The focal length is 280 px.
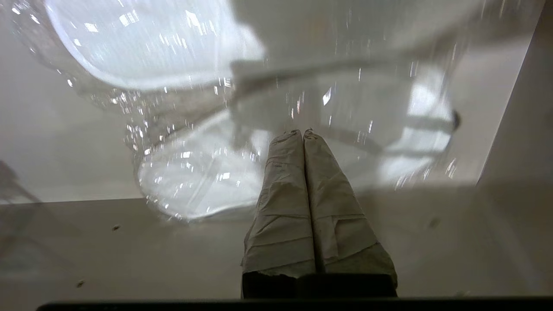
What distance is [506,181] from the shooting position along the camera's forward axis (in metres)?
0.210

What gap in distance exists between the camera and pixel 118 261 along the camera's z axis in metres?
0.250

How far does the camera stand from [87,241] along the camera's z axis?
26.7 cm

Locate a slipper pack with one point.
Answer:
[203, 172]

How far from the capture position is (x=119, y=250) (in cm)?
25.6

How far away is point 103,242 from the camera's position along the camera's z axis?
0.265 meters

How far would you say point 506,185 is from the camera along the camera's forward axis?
0.210m

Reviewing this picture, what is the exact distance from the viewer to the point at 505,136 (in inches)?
8.19
